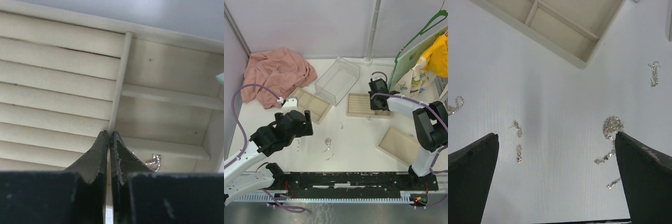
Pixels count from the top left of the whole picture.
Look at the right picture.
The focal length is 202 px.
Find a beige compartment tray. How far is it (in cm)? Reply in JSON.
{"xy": [562, 23], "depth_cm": 30.5}
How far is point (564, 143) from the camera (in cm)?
31.2
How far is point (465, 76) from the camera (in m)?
0.294
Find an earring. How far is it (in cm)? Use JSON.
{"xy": [653, 73], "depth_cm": 32.6}
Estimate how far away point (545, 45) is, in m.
0.301
